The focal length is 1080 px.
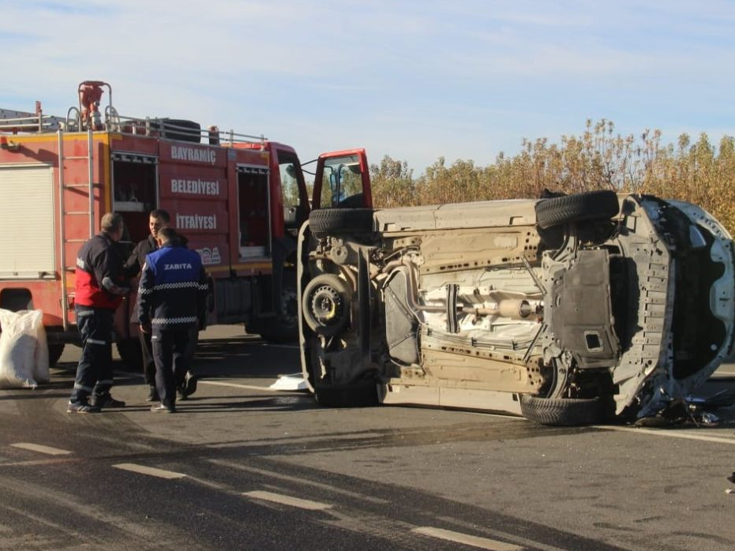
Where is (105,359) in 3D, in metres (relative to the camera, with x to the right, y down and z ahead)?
(-2.54, 0.81, 10.56)

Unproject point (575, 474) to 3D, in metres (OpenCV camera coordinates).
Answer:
(1.37, 1.31, 7.12)

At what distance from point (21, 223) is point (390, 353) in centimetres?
541

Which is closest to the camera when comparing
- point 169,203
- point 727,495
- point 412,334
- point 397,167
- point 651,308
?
point 727,495

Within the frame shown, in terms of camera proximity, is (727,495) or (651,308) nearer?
(727,495)

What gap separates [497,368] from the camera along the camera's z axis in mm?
9257

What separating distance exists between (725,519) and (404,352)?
430 cm

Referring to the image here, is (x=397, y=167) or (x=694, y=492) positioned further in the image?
(x=397, y=167)

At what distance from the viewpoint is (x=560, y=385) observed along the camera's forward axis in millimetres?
8764

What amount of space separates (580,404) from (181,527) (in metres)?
3.68

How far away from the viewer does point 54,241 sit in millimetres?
12788

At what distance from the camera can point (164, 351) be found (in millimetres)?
10258

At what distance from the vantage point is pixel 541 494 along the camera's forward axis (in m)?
6.63

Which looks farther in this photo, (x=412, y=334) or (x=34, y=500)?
(x=412, y=334)

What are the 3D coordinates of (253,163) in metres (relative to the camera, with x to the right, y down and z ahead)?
(-1.63, -1.60, 15.50)

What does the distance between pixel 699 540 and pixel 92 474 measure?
162 inches

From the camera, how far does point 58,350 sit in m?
14.1

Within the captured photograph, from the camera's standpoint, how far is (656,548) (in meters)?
5.45

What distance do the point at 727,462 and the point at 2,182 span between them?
9.17 meters

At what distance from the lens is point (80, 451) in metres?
8.41

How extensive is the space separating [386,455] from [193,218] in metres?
6.90

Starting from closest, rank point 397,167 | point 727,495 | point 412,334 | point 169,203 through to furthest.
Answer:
point 727,495 → point 412,334 → point 169,203 → point 397,167

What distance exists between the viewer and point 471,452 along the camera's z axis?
7.94 meters
